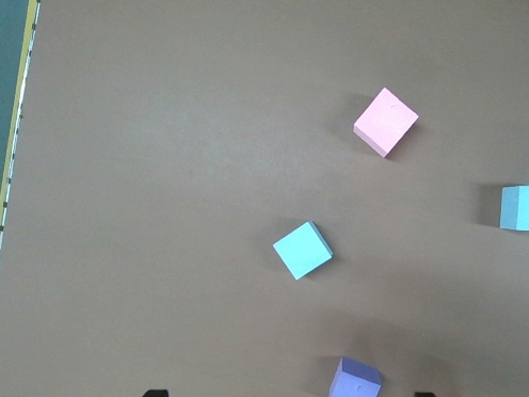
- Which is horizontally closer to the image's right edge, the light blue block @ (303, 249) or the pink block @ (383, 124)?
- The pink block.
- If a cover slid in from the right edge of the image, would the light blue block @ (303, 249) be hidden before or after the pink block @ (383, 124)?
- After.
